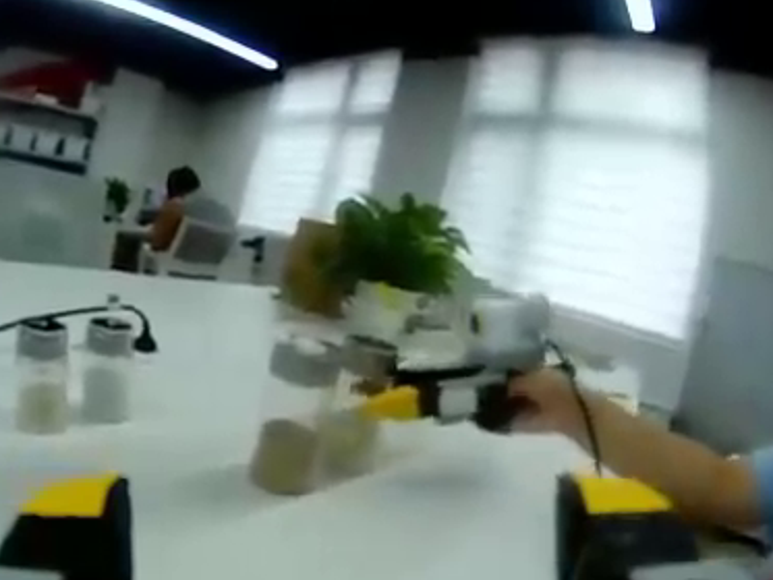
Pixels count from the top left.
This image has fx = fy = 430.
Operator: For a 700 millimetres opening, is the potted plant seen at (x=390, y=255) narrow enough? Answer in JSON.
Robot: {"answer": true}
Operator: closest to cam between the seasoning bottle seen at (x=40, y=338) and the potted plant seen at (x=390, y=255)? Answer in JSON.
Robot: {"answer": "seasoning bottle"}
